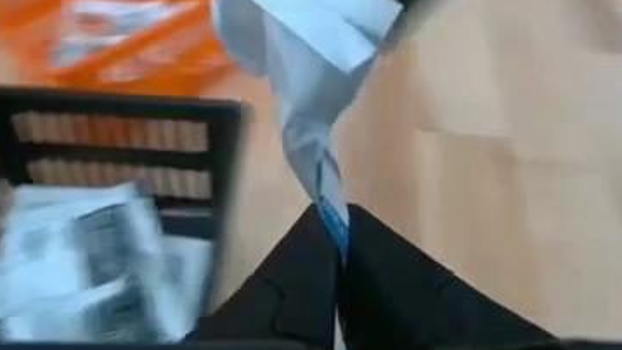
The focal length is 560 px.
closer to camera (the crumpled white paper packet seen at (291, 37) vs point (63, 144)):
the crumpled white paper packet seen at (291, 37)
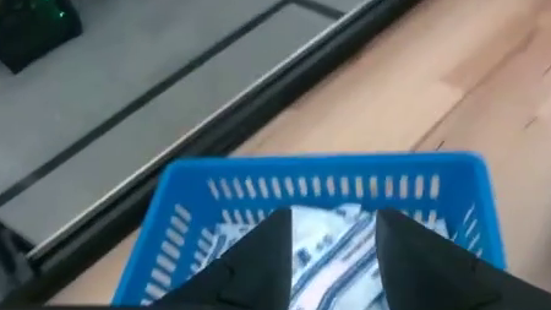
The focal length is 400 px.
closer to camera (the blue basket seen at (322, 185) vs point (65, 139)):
the blue basket seen at (322, 185)
